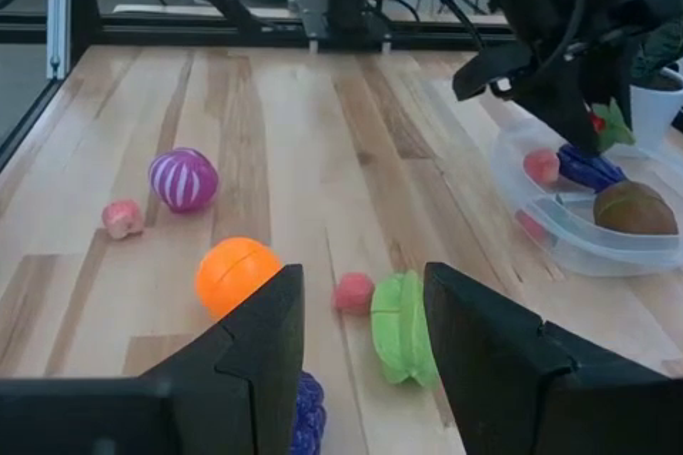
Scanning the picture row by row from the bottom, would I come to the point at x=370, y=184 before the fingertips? no
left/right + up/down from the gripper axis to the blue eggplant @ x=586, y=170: 23 centimeters to the right, 6 centimeters down
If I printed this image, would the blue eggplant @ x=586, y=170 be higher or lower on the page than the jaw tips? higher
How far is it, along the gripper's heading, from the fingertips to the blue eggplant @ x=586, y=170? 30 centimeters
